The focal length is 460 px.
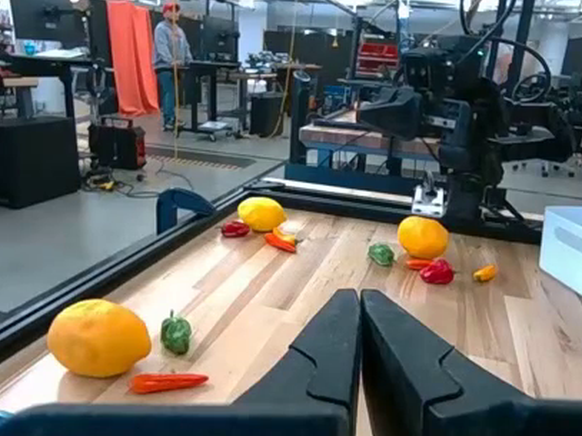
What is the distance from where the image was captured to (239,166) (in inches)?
188.82

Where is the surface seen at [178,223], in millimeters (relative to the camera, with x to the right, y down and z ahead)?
(-157, 9, 663)

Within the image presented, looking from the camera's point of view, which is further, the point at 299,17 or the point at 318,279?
the point at 299,17

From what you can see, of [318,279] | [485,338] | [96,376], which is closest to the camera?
[96,376]

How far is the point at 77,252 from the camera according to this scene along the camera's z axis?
9.109 feet

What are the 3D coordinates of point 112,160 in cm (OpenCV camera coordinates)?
(-166.3, -53.1, 446.2)

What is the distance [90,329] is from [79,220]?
10.489 feet

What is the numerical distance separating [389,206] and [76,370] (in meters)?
0.576

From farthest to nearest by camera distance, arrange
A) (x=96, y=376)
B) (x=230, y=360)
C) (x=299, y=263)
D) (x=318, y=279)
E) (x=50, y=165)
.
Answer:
(x=50, y=165) > (x=299, y=263) > (x=318, y=279) > (x=230, y=360) > (x=96, y=376)

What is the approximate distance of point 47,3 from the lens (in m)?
3.903

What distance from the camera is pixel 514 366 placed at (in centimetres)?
39.5

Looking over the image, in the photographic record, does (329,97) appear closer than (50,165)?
No

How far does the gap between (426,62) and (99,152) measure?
14.221ft

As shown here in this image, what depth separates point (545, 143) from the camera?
2.559 ft

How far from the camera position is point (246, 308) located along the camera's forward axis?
0.475 metres

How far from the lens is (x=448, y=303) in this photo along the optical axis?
19.73 inches

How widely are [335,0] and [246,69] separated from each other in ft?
3.927

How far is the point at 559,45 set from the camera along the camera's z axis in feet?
15.367

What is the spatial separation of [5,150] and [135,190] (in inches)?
37.28

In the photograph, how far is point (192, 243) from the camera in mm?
632

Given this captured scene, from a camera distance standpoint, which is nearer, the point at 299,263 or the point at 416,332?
the point at 416,332

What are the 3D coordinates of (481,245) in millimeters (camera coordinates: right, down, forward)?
(286, 41, 676)

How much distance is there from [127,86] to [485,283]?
4.250 metres
